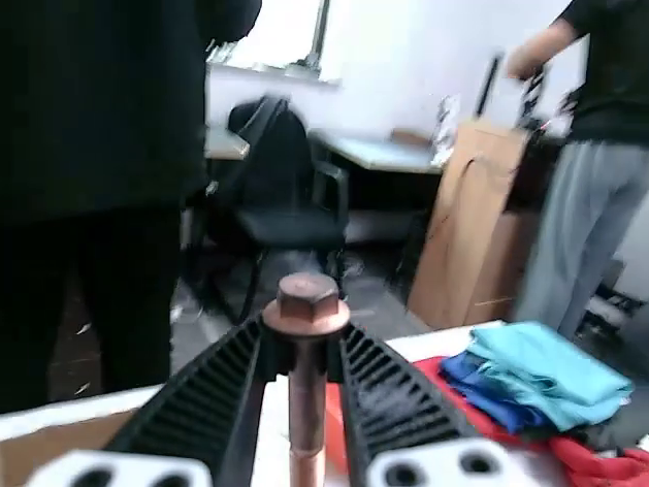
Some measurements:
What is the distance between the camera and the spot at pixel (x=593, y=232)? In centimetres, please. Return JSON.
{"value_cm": 146.1}
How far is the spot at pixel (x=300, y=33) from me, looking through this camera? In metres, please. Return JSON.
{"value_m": 1.919}
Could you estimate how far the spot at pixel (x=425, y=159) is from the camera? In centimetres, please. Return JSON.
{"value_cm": 198.6}
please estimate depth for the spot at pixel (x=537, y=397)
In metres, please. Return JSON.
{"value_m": 0.504}
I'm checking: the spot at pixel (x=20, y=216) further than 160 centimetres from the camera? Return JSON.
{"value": false}
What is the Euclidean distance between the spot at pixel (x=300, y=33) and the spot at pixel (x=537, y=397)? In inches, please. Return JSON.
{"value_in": 70.0}
